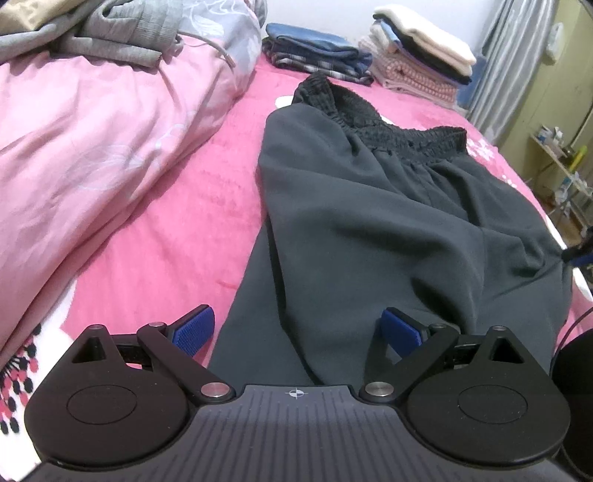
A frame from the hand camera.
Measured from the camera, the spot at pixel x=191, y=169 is 23.6 centimetres away.
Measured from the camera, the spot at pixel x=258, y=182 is 24.2 centimetres away.
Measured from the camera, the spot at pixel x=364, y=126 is 33.3 centimetres away.
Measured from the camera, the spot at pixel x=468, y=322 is 14.9 centimetres away.
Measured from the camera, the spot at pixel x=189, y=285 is 16.9 centimetres away.
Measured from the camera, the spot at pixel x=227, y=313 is 16.4 centimetres away.
